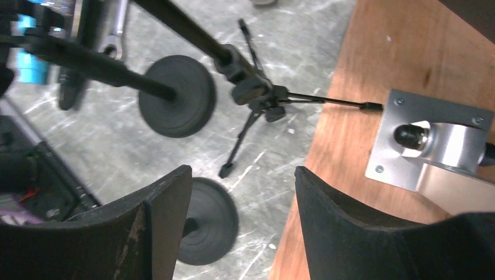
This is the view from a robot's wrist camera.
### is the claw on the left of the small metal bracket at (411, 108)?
yes

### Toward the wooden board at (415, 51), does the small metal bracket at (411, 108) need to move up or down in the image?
up

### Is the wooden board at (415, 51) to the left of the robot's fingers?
no

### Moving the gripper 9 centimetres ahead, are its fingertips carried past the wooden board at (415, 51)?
no

